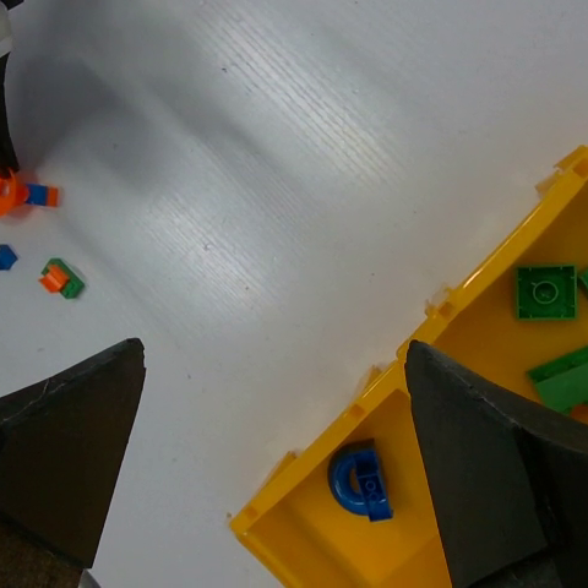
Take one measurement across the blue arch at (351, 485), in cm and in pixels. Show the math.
Actual span ≈ 3.6 cm
Edge pixels: (331, 490), (382, 478)
Span in pixels = √((382 − 331)² + (490 − 478)²) = 52 px
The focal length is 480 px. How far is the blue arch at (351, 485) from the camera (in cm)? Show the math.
Distance = focal length × actual span / span in pixels = 480 × 3.6 / 52 = 33.2 cm
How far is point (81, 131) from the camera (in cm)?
37.2
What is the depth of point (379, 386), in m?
0.248
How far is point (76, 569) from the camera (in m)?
0.104
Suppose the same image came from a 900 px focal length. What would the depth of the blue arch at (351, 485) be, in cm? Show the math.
Distance = focal length × actual span / span in pixels = 900 × 3.6 / 52 = 62.3 cm
